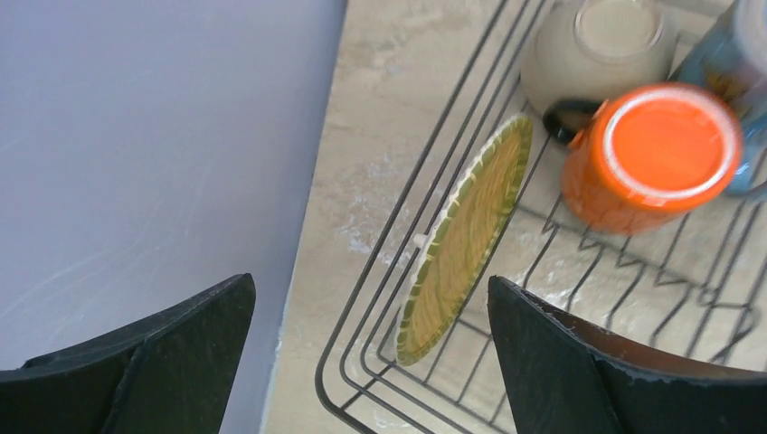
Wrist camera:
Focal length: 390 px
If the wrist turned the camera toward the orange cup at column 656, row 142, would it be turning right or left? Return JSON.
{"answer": "right"}
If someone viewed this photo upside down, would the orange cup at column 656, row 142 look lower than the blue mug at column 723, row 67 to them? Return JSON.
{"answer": "no"}
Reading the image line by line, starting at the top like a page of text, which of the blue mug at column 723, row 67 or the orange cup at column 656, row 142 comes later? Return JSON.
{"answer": "the orange cup"}
